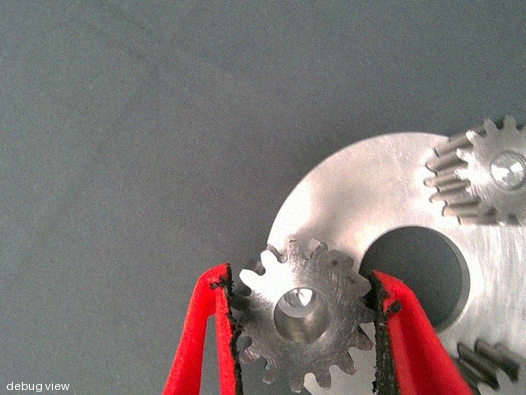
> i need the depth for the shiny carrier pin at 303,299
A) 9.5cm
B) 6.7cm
A
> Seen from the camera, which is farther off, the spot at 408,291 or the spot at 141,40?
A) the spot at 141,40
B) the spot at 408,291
A
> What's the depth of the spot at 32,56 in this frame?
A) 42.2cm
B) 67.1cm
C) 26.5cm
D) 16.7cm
D
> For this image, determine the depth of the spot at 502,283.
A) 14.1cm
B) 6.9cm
A
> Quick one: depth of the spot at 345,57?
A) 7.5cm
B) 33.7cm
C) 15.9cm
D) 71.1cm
C
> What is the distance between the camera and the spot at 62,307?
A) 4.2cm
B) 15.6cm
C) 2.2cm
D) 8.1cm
B
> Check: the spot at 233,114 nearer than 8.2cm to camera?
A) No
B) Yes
A
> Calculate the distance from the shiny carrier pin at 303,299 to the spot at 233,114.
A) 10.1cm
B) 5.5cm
A
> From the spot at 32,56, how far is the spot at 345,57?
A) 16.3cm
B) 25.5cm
A
